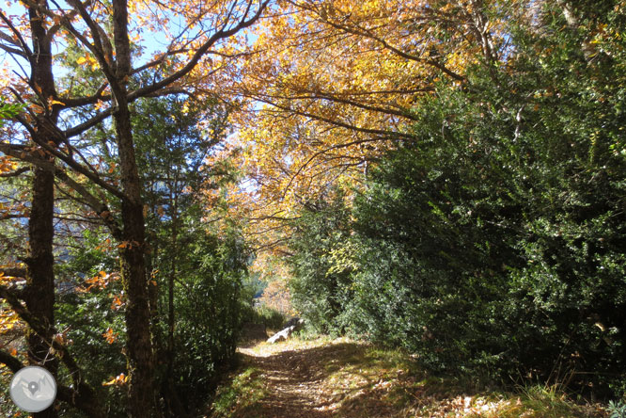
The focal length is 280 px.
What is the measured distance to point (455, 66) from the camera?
5746mm

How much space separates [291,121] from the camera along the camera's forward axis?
7.20 meters

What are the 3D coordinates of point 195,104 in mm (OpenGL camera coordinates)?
(-2652, 2354, -6457)

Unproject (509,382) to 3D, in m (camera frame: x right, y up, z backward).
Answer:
(2.35, -2.07, -3.41)

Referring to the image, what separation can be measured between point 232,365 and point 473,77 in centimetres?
804

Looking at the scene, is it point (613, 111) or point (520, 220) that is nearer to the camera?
point (613, 111)

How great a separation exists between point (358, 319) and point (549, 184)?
16.2 feet

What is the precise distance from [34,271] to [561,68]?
21.5ft

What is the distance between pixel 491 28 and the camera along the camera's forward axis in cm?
453

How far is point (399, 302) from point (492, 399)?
1.77 meters

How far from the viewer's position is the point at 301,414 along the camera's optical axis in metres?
5.04

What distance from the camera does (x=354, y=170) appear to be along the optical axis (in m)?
8.11

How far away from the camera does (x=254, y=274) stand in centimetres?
1597

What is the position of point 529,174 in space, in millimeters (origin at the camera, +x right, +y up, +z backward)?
(2286, 362, -3006)

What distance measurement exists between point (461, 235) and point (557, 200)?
1.05 metres

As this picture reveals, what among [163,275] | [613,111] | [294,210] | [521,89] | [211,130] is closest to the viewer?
[613,111]

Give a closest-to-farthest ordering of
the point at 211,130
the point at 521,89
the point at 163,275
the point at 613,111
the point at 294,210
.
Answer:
1. the point at 613,111
2. the point at 521,89
3. the point at 163,275
4. the point at 211,130
5. the point at 294,210

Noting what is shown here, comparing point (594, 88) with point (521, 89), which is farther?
point (521, 89)

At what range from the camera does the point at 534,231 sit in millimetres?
2916

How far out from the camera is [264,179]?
34.8 ft

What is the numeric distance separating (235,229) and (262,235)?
5.27 metres

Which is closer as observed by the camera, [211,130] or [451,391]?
[451,391]

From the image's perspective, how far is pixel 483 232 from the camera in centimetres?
357
